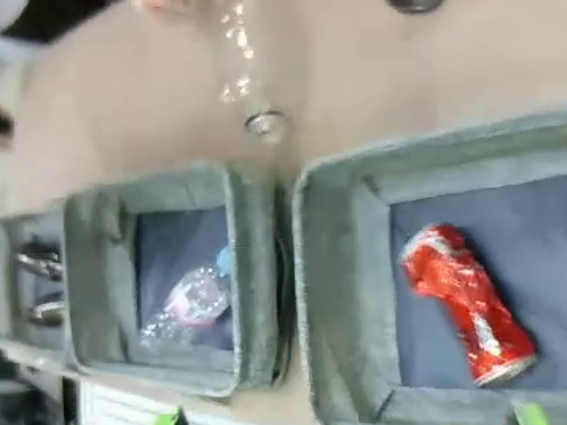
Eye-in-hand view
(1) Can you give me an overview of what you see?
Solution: I see a row of grey fabric bins on a beige surface. The right one holds a crushed red can, the middle one holds a crumpled clear plastic bottle, and the left one has a couple of shiny metallic items. Another clear, bottle-like object is near the top, and the picture is rather blurry.
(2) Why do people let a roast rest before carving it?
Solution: Resting helps the meat hold on to its juices, so less runs out when it's cut.
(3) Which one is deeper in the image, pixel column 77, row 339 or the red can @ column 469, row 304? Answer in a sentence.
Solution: Of the red can @ column 469, row 304 and pixel column 77, row 339, the more remote from the camera is pixel column 77, row 339.
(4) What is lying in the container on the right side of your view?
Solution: It's a crushed red drink can.
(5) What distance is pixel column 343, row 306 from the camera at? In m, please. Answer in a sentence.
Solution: Relative to the camera, pixel column 343, row 306 sits at a depth of 0.489 metres.
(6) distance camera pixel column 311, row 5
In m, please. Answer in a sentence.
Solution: The camera is separated from pixel column 311, row 5 by 0.589 metres.
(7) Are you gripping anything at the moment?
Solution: No, I don't see anything held between the green tips at the bottom edge of my view.
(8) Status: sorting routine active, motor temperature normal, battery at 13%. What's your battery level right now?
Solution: It's at 13%.
